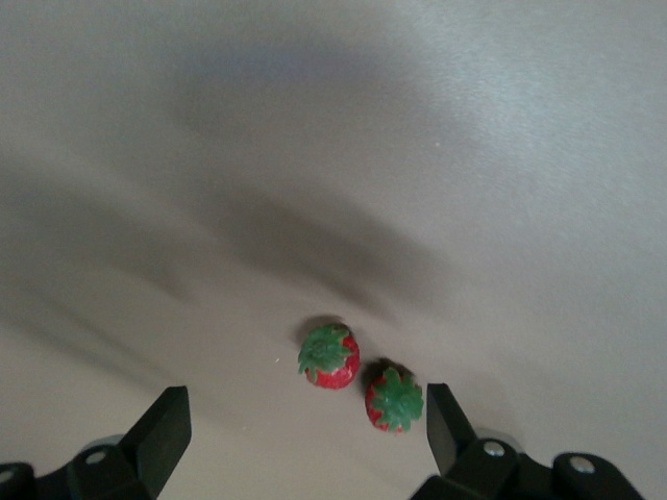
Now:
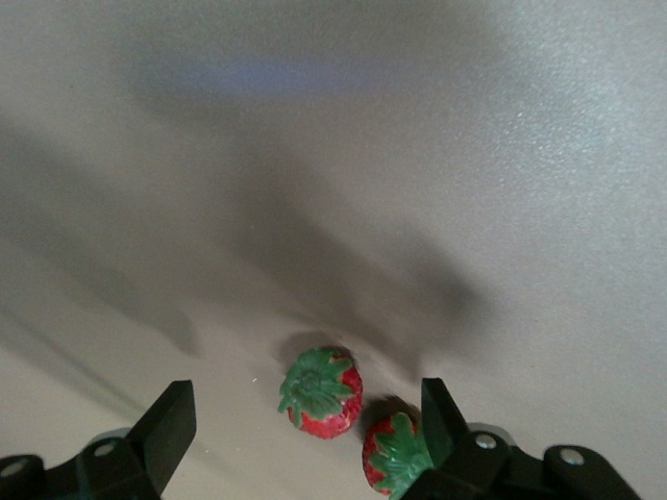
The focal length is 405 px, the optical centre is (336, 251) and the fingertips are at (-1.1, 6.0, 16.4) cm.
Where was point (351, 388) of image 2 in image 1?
[350, 349]
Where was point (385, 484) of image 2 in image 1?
[383, 419]
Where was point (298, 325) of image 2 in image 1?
[307, 310]
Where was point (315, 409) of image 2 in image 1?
[325, 366]
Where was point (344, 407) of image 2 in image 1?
[346, 362]
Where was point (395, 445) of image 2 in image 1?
[387, 389]
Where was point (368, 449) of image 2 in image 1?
[368, 397]
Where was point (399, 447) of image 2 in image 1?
[391, 390]
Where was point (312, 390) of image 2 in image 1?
[322, 353]
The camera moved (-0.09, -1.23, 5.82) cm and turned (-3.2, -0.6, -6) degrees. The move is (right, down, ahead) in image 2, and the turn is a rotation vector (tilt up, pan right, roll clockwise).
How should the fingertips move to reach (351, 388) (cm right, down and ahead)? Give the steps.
Match in image 1: (350, 349)
Lens distortion: small
With the camera's turn undone = (350, 349) rotated by (3.2, 0.6, 6) degrees = (345, 327)
Disparity in y = 327 - 388 = -61 px
Pixels from centre = 327 - 251 = 76 px
Depth = (focal length · move down - pixels from centre · move ahead) / disparity = (405 · (-1.23) - 76 · 5.82) / (-61) = (-498.15 - 442.32) / (-61) = -940.47 / (-61) = 15.4 cm
Right of the camera = (x - centre x) · depth / focal length = (351 - 336) · 15.4 / 405 = 0.6 cm
Down from the camera = (y - centre y) · depth / focal length = (388 - 251) · 15.4 / 405 = 5.2 cm
Offset = (right, down, depth) - fingertips = (0.6, 5.2, 15.4) - (-1.1, 6.0, 16.4) = (1.7, -0.8, -1.0) cm
Would the fingertips close on that exact spot? yes
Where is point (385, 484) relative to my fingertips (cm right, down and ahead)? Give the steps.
Match in image 1: (383, 419)
Lens distortion: small
With the camera's turn undone = (383, 419) rotated by (3.2, 0.6, 6) degrees = (370, 397)
Disparity in y = 397 - 484 = -87 px
Pixels from centre = 397 - 251 = 146 px
Depth = (focal length · move down - pixels from centre · move ahead) / disparity = (405 · (-1.23) - 146 · 5.82) / (-87) = (-498.15 - 849.72) / (-87) = -1347.87 / (-87) = 15.5 cm
Right of the camera = (x - centre x) · depth / focal length = (385 - 336) · 15.5 / 405 = 1.9 cm
Down from the camera = (y - centre y) · depth / focal length = (484 - 251) · 15.5 / 405 = 8.9 cm
Offset = (right, down, depth) - fingertips = (1.9, 8.9, 15.5) - (-1.1, 6.0, 16.4) = (3.0, 2.9, -0.9) cm
Would the fingertips close on that exact spot? no
